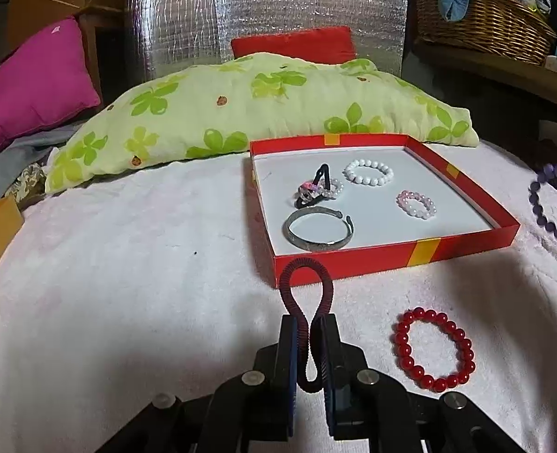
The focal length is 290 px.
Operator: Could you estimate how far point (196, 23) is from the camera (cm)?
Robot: About 80.0 centimeters from the camera.
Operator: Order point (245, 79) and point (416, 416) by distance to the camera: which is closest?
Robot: That would be point (416, 416).
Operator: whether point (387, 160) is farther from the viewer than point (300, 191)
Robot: Yes.
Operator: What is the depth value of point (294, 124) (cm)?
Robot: About 45.1 centimeters.
